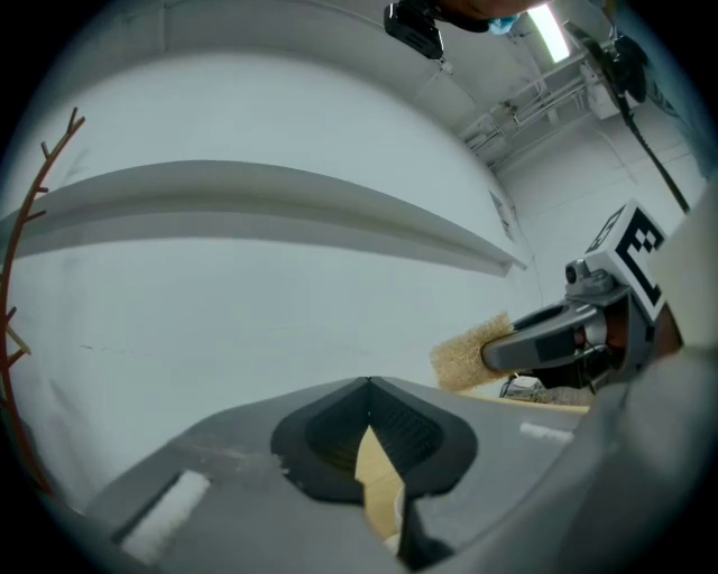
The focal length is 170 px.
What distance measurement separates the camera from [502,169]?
5.314 ft

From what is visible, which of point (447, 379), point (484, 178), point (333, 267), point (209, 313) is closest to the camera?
point (447, 379)

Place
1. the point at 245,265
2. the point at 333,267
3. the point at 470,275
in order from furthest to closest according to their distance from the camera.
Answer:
1. the point at 470,275
2. the point at 333,267
3. the point at 245,265

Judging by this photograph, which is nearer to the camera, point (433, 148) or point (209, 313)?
point (209, 313)

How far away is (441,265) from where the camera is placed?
0.853 metres

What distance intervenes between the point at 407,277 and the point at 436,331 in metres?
0.298

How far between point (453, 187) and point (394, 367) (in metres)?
1.010

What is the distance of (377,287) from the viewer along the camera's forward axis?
0.634 m

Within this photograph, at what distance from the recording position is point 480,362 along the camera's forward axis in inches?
5.05

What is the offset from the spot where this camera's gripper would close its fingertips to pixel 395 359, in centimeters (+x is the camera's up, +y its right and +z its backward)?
(-21.8, 12.1, -50.9)

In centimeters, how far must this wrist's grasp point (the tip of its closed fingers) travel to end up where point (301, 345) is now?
42.0

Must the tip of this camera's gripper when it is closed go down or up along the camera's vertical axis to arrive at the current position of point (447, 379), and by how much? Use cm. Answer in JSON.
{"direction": "down", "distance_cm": 3.8}

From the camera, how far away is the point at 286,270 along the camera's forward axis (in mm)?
487

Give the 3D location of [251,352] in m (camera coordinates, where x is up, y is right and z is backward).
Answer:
(-0.174, -0.300, -0.399)

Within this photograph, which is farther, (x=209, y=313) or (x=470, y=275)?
(x=470, y=275)

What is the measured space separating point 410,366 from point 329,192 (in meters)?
0.715

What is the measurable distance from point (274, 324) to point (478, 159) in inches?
98.58

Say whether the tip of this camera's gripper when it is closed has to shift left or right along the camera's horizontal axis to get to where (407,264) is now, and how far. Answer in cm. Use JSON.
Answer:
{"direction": "right", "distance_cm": 19.5}

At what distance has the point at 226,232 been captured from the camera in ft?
1.352

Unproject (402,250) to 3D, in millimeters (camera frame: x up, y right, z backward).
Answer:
(171, 179, -732)

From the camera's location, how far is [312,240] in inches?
21.37

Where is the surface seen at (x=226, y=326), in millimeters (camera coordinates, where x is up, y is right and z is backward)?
(-102, -364, -379)

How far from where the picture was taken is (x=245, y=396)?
364 mm

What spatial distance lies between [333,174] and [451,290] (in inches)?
31.10

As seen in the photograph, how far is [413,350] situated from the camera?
0.668 meters

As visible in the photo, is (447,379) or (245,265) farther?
(245,265)

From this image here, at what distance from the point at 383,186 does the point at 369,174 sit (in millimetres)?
64
